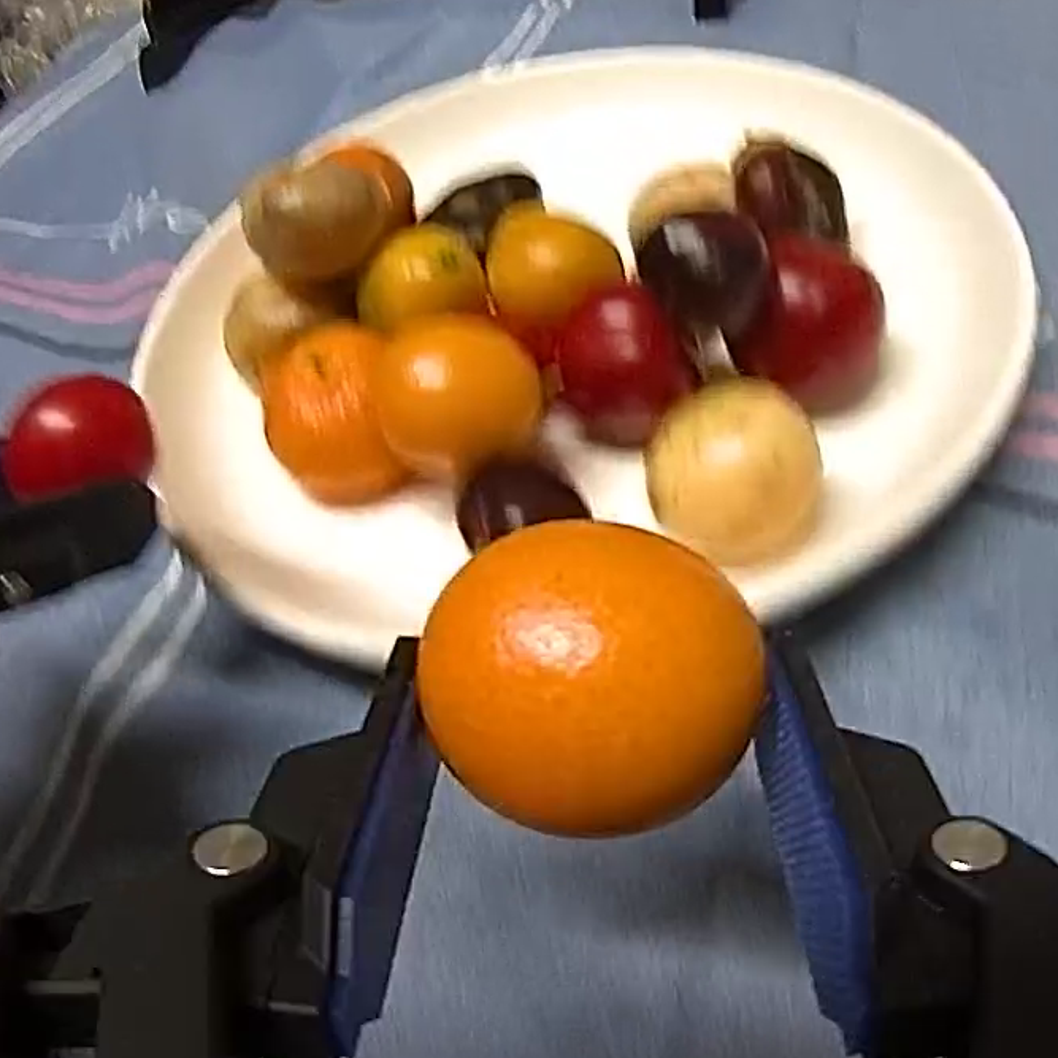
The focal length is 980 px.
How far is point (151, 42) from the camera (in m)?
0.521
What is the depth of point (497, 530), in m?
0.208
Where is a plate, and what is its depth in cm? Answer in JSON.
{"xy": [340, 581], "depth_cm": 23.2}
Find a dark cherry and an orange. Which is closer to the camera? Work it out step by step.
Dark cherry: pixel (700, 265), depth ≈ 21.5 cm
Orange: pixel (586, 667), depth ≈ 9.5 cm
Comparison: 9.5 < 21.5
Closer to the camera: orange
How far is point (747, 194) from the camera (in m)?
0.266
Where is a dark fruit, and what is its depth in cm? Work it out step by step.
Pixel: (621, 359)
Opposite edges: (567, 404), (675, 326)
Size in the image = √((675 − 567)² + (404 − 326)²) = 133 px
True size ≈ 3.2 cm
Depth = focal length × true size / size in the image = 980 × 3.2 / 133 = 23.6 cm
